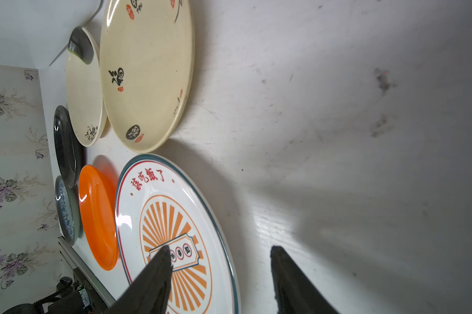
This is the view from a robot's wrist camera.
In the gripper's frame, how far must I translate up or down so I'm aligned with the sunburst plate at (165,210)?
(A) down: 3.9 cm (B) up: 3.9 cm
(A) down: 3.9 cm

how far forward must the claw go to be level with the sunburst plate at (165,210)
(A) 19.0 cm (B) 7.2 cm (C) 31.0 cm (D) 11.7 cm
(B) 7.2 cm

